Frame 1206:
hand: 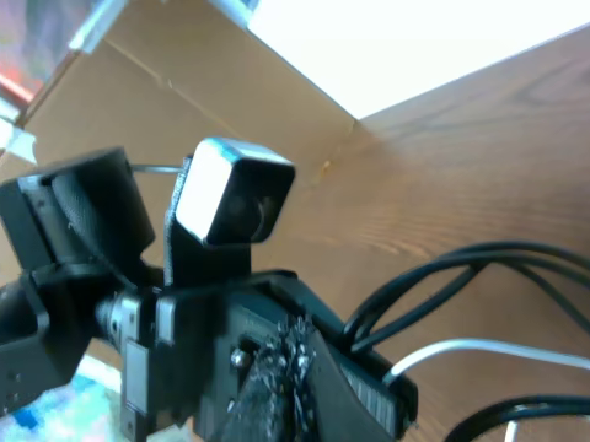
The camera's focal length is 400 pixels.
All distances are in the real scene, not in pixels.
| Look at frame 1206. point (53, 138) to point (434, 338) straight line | 31.4 inches |
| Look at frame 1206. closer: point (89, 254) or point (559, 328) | point (89, 254) |
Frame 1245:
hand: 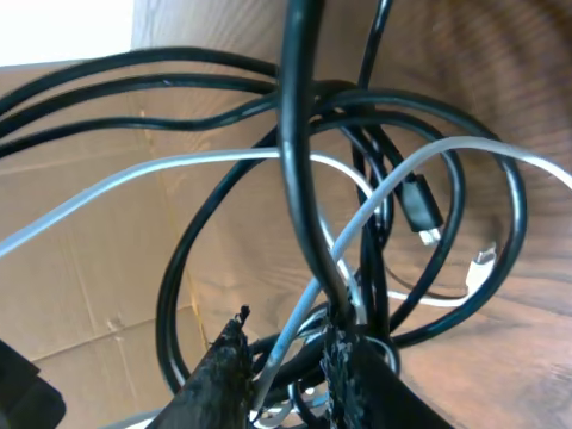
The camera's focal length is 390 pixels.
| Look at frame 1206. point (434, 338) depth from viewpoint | 16.1 inches |
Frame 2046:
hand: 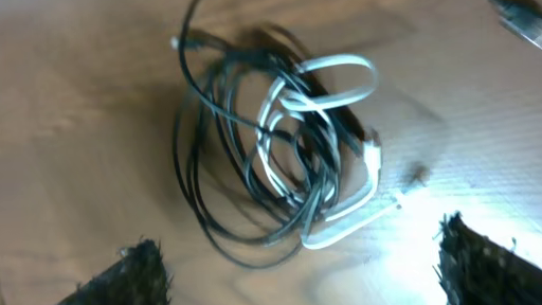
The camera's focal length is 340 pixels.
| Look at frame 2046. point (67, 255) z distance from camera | 22.7 inches |
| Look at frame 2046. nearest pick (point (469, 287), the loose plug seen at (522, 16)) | point (469, 287) |
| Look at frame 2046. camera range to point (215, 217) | 14.4 inches |
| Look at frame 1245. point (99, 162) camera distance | 33.4 inches |
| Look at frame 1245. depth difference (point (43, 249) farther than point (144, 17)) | 4.6 inches |
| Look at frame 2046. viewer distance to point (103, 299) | 2.8 inches |
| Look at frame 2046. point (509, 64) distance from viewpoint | 7.6 inches |
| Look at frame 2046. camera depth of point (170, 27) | 13.1 inches |
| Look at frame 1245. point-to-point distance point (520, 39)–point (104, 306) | 34.0 inches |
